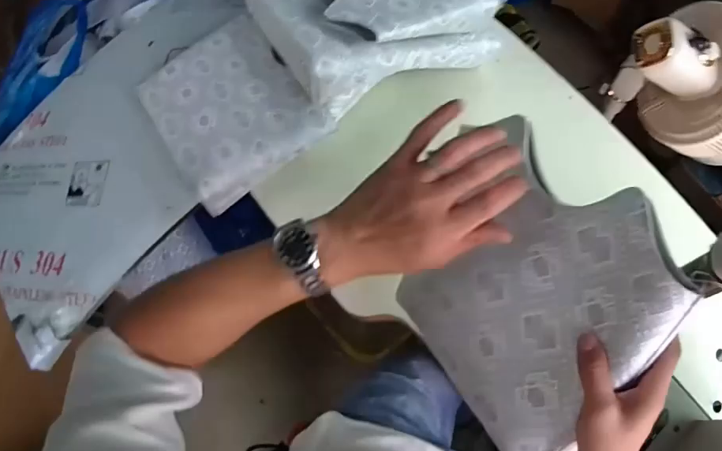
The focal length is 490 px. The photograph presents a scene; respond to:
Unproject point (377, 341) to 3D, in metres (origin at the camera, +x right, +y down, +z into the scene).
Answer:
(0.033, 0.262, 1.085)

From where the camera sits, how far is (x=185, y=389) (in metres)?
0.348

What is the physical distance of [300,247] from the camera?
38.0cm

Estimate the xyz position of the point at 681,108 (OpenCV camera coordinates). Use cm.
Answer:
(57.2, -23.6, 73.7)

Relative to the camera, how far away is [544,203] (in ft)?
1.387

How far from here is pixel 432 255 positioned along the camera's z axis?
1.202 feet

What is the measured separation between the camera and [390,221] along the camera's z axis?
36.4 centimetres

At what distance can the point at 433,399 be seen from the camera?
69.3cm

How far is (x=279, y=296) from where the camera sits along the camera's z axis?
39.1cm

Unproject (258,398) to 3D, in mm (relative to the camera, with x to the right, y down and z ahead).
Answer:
(-340, 522, 1432)

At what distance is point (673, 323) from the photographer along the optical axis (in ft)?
1.040

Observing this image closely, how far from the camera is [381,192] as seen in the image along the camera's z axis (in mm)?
375
